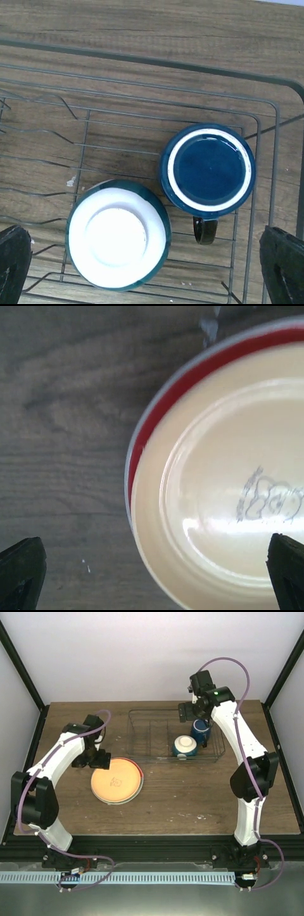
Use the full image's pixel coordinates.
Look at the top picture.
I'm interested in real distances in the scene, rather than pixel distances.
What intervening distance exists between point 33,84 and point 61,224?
0.19 m

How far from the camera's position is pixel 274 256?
8.6cm

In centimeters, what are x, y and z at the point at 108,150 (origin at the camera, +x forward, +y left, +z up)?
(31.7, 5.7, 0.1)

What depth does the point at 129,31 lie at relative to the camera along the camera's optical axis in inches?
13.40

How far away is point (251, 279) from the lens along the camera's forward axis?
0.999 feet

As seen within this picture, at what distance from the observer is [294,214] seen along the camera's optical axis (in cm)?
31.8

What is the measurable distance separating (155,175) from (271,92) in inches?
7.58

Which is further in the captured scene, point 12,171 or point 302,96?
point 12,171

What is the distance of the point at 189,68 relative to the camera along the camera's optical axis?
223 mm

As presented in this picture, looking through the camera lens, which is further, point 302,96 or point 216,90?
point 216,90

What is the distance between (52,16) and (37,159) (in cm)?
20.2

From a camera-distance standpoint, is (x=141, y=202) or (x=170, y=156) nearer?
(x=170, y=156)

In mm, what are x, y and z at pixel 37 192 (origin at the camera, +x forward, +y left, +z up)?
(306, 146, -51)

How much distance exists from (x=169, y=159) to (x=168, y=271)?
0.17 metres

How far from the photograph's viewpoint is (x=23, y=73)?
326 mm

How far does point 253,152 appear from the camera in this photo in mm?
327

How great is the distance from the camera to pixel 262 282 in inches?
12.00
